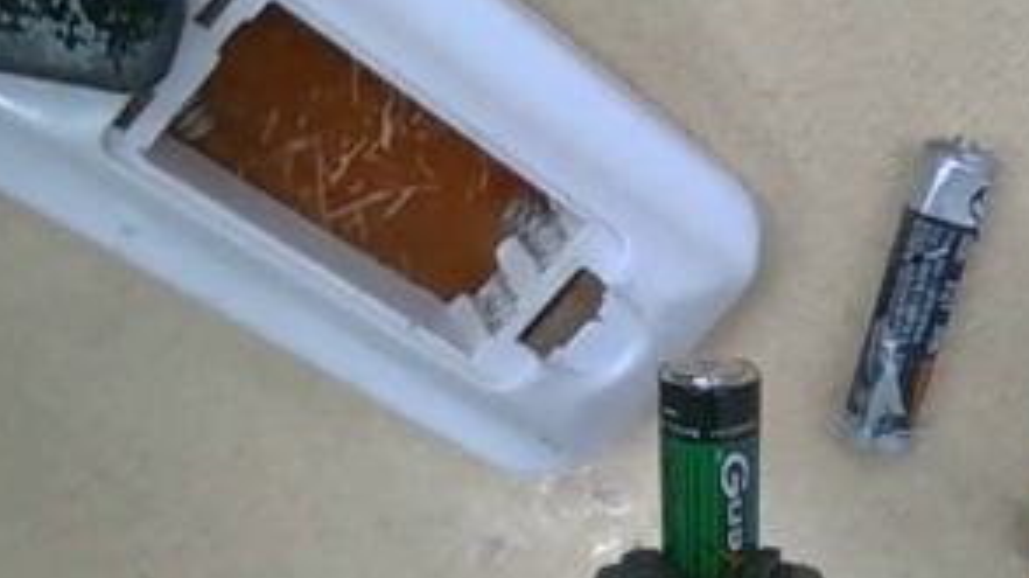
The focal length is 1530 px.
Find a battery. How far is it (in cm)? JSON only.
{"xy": [957, 162], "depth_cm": 19.8}
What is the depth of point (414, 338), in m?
0.180
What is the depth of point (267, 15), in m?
0.155
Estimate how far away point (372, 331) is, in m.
0.178
